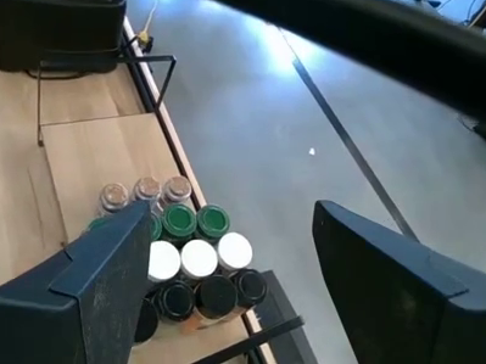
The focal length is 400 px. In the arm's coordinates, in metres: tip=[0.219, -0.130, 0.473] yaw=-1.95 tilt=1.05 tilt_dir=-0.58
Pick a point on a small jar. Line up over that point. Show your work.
Small jar: at (234, 248)
Spot straight below the gripper: below the picture
Gap right in the picture ≈ 0.153 m
Gap up in the picture ≈ 0.148 m
Picture right, in the arm's axes = (cos(yaw), sin(yaw)) = (cos(-1.95), sin(-1.95)) = (-0.370, -0.929)
Picture up, in the arm's axes = (-sin(yaw), cos(yaw)) = (0.929, -0.370)
Move = gap right × picture right + gap up × picture up = 0.153 × (-0.370, -0.929) + 0.148 × (0.929, -0.370) = (0.081, -0.197) m
Goal = tip + move = (0.219, -0.130) + (0.081, -0.197) = (0.300, -0.327) m
Distance to move = √(0.081² + (-0.197)²) = 0.213 m
Already lined up (within 0.02 m)? 0.213 ≥ 0.02, so no
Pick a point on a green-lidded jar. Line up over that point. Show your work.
Green-lidded jar: at (212, 218)
Spot straight below the gripper: below the picture
Gap right in the picture ≈ 0.126 m
Gap up in the picture ≈ 0.185 m
Picture right, in the arm's axes = (cos(yaw), sin(yaw)) = (cos(-1.95), sin(-1.95)) = (-0.370, -0.929)
Picture up, in the arm's axes = (-sin(yaw), cos(yaw)) = (0.929, -0.370)
Move = gap right × picture right + gap up × picture up = 0.126 × (-0.370, -0.929) + 0.185 × (0.929, -0.370) = (0.125, -0.186) m
Goal = tip + move = (0.219, -0.130) + (0.125, -0.186) = (0.344, -0.316) m
Distance to move = √(0.125² + (-0.186)²) = 0.224 m
Already lined up (within 0.02 m)? 0.224 ≥ 0.02, so no
